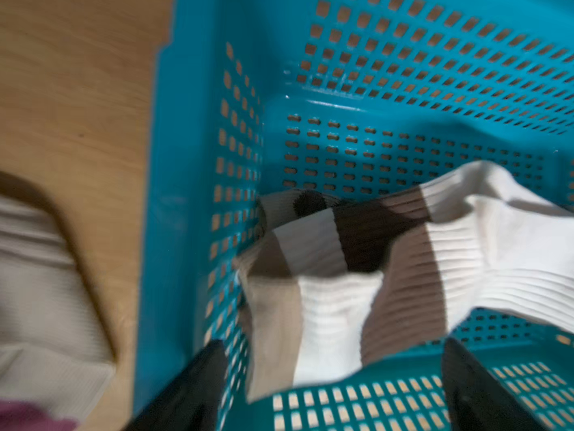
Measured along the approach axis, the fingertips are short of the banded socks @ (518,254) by 0.085 m.
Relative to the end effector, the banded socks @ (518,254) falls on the right.
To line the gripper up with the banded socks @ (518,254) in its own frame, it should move 0.131 m to the right and 0.028 m down.
